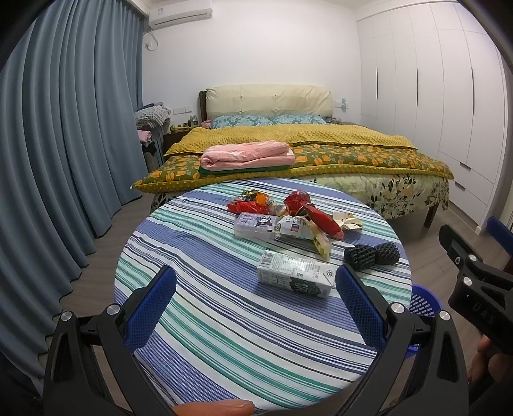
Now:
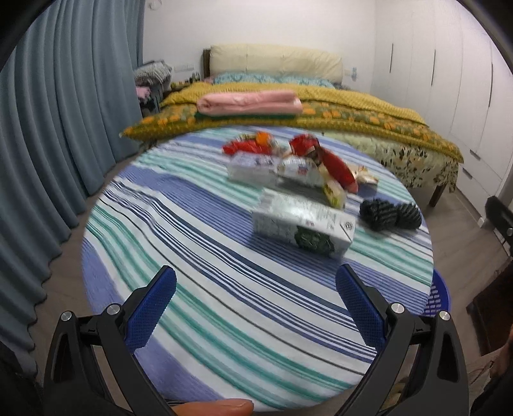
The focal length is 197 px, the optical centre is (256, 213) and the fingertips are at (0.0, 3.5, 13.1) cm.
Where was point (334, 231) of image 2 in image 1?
[318, 279]
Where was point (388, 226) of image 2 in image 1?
[367, 266]
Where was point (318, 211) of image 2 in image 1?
[306, 265]
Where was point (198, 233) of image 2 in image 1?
[215, 283]
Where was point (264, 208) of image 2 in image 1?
[266, 266]
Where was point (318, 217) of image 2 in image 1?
[306, 270]
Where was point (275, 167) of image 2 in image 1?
[273, 226]
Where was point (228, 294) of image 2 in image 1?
[242, 328]
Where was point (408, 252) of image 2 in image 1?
[387, 284]
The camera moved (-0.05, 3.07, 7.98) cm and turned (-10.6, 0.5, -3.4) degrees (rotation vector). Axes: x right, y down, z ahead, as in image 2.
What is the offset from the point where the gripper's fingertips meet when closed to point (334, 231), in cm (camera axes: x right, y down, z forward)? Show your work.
In image 1: (318, 279)
Lens distortion: small
With the camera's turn undone = (318, 279) rotated by (10.6, -0.5, 3.4) degrees = (311, 244)
Parallax in x = 311 - 334 = -23 px
Pixels from centre = 311 - 256 = 55 px
Depth = (focal length * move right - pixels from centre * move ahead) / parallax = (197 * (-0.05) - 55 * 7.98) / (-23) = (-9.85 - 438.9) / (-23) = -448.75 / (-23) = 19.5 cm
Right of the camera ≈ 8.2 cm
Down from the camera ≈ 1.8 cm
From the fingertips = (right, down, depth) - fingertips = (8.2, 1.8, 19.5) - (0.0, 3.5, 13.1) = (8.2, -1.7, 6.4) cm
If I closed now, would that point be between the fingertips? no
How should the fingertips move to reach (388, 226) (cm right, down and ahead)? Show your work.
In image 1: (367, 266)
Lens distortion: too large to triangulate
Estimated depth ≈ 25.1 cm
Right of the camera ≈ 20.1 cm
Down from the camera ≈ 1.9 cm
From the fingertips = (right, down, depth) - fingertips = (20.1, 1.9, 25.1) - (0.0, 3.5, 13.1) = (20.1, -1.6, 12.0) cm
If I closed now, would that point be between the fingertips? no
